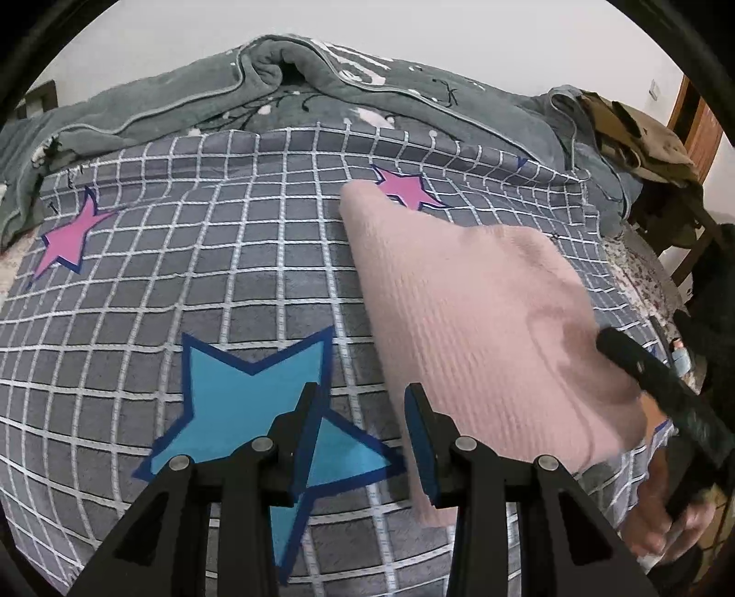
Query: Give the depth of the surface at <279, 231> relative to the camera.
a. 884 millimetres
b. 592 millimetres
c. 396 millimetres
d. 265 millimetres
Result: d
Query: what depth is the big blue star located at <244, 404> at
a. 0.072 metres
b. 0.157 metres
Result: b
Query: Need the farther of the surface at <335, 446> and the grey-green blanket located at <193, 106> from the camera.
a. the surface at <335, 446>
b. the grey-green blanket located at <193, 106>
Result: b
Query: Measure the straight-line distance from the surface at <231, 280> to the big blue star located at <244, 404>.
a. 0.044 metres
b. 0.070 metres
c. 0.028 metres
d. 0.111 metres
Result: d
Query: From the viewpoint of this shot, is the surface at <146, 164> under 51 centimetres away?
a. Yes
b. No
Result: a
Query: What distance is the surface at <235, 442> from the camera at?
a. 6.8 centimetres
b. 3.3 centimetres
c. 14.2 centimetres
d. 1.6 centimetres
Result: c
